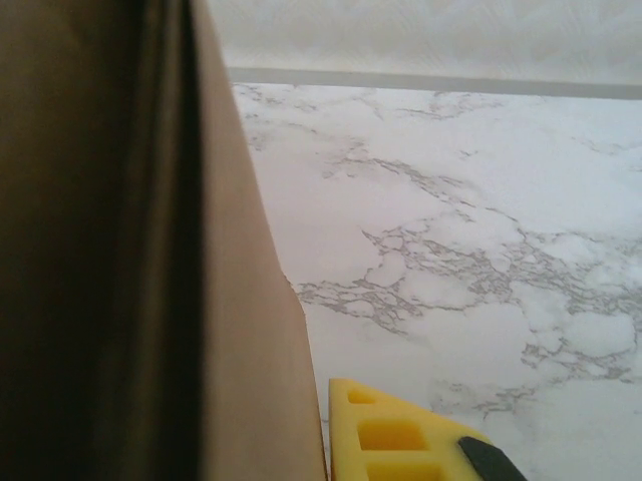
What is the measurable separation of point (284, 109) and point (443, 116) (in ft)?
0.372

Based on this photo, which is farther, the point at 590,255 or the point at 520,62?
the point at 520,62

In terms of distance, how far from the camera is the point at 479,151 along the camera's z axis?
0.264 metres

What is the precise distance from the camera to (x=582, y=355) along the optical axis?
7.68 inches

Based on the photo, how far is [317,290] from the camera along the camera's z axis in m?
0.206

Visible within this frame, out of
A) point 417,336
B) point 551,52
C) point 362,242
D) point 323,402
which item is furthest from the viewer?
point 551,52

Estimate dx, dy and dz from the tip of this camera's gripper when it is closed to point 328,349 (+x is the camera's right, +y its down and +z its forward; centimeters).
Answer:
(0.3, 1.5, 9.7)

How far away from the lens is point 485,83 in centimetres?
30.9

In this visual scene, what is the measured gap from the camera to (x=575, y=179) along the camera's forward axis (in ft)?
0.839

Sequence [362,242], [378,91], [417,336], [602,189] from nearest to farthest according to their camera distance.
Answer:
[417,336], [362,242], [602,189], [378,91]

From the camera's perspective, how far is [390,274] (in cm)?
21.3

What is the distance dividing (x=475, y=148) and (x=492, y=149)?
1.1 cm

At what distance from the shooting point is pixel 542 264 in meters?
0.221

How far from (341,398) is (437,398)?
4.74 inches

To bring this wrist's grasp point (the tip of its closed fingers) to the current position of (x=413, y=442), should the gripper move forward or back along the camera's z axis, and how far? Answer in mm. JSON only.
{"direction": "back", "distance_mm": 25}

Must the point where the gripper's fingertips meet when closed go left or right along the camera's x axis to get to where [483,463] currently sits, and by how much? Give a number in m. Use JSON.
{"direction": "right", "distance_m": 0.023}

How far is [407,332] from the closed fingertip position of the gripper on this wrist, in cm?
11.2

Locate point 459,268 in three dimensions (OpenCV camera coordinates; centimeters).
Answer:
(7.7, 1.3, 21.7)

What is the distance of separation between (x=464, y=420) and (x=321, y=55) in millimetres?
274

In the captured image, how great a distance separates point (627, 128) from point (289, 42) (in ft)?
0.849

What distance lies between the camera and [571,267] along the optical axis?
0.726 feet

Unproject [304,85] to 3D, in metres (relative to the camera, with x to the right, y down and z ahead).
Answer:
(-0.012, -0.117, 0.291)

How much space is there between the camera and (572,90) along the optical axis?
0.309m

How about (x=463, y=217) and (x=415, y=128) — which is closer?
(x=463, y=217)

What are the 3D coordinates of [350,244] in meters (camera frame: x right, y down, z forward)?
(0.017, 0.000, 0.221)

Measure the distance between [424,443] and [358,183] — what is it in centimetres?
19.4
